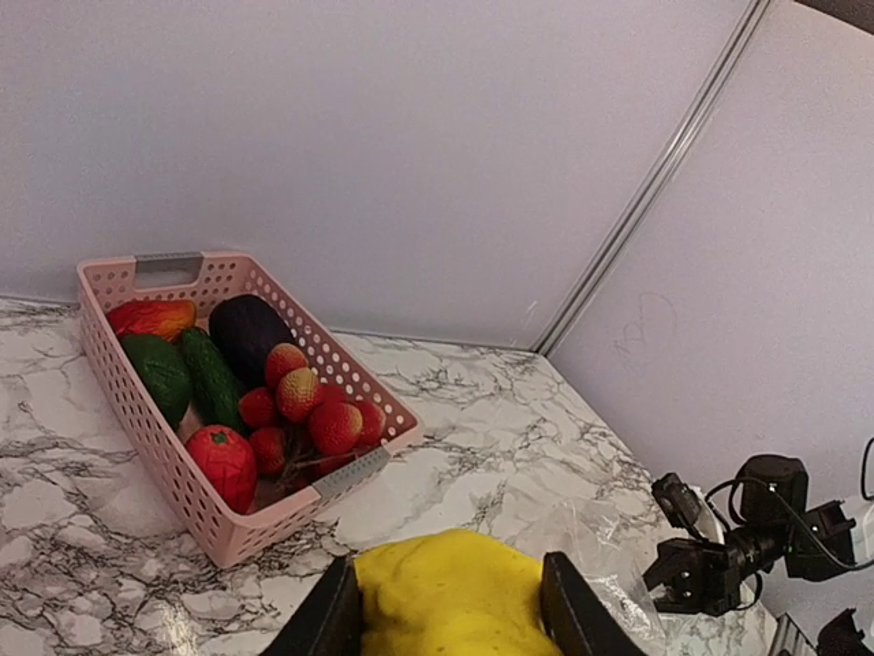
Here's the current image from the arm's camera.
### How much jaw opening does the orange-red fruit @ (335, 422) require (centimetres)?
3.6 cm

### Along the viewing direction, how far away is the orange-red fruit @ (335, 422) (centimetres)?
30.2 cm

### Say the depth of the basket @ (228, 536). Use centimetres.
24.1 cm

